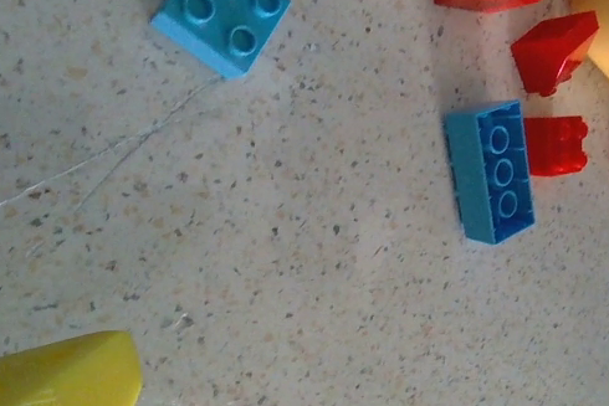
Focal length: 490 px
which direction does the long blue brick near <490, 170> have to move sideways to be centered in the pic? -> left
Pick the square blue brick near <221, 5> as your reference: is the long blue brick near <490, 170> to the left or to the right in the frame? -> right
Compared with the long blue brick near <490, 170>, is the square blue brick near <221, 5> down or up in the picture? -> up
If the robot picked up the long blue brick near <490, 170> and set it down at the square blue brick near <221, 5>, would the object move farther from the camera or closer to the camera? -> closer
